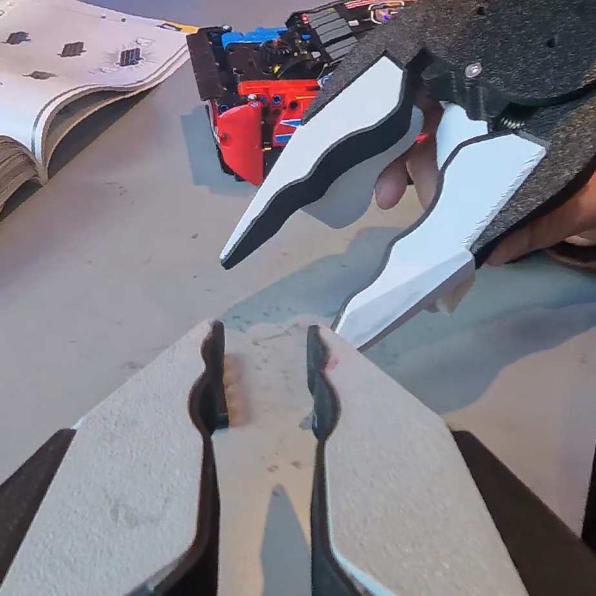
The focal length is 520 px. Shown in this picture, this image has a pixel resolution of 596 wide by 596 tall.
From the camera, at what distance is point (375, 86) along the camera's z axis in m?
0.22

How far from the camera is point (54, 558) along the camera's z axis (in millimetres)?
65

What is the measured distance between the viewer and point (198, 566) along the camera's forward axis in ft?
0.21

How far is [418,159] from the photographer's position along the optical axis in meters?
0.25

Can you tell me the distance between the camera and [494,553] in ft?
0.23

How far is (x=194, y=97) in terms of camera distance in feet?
1.34

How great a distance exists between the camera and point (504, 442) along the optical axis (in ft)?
0.68

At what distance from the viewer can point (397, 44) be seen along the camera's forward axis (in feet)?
0.72

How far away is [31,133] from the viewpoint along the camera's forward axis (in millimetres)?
303
